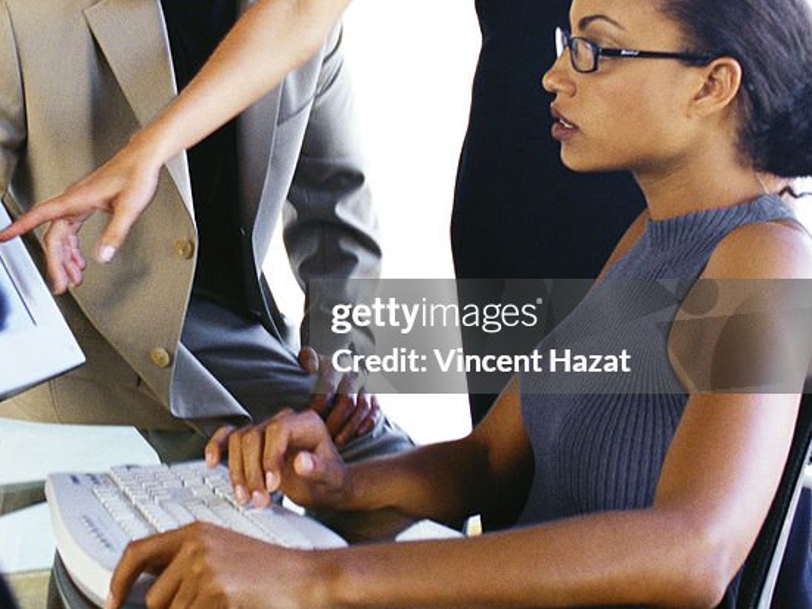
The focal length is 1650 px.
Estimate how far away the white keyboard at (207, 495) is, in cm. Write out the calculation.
Endpoints: (77, 588), (325, 525)
Real size ≈ 19.4 cm
Apparent size = √((325 - 77)² + (588 - 525)²) = 256 px
Distance = focal length · real size / apparent size = 1650 · 19.4 / 256 = 125.0 cm
